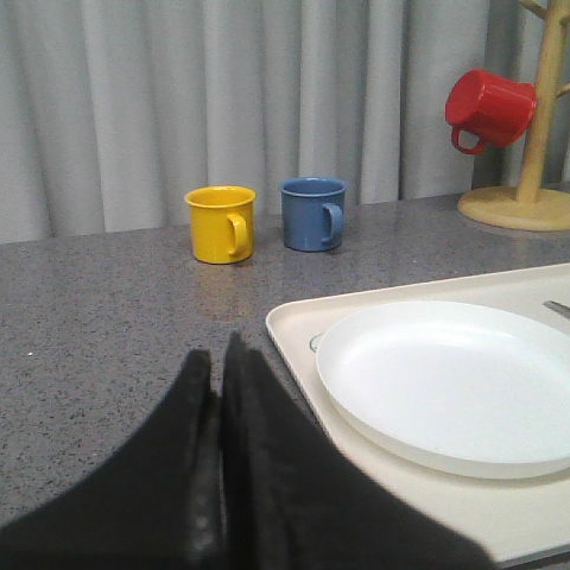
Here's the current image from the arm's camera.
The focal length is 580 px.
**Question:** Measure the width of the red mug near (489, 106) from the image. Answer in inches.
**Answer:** Around 3.9 inches.

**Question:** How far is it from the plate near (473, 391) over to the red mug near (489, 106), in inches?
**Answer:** Around 15.4 inches.

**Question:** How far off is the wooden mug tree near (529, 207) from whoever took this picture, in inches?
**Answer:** Around 28.6 inches.

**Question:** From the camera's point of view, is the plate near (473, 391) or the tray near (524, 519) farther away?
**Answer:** The plate.

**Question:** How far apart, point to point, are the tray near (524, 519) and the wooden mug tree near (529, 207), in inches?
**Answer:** Around 20.6 inches.

